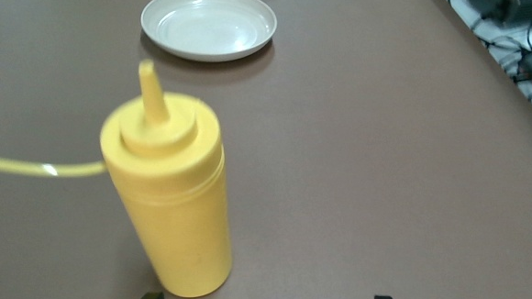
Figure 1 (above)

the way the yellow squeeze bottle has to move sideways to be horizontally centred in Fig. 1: right.
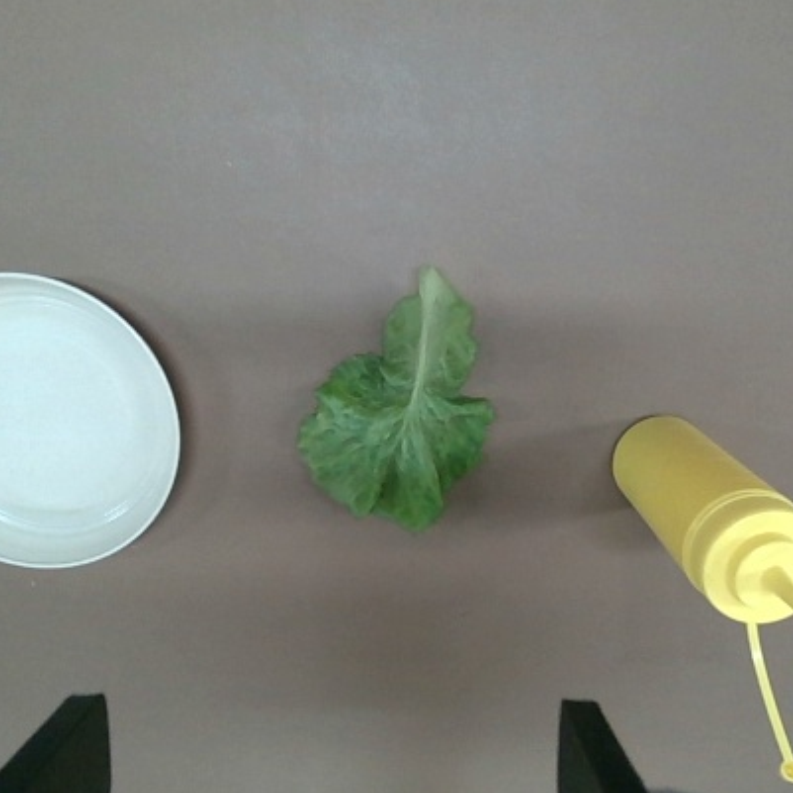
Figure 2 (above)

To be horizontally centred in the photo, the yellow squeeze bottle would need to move left.
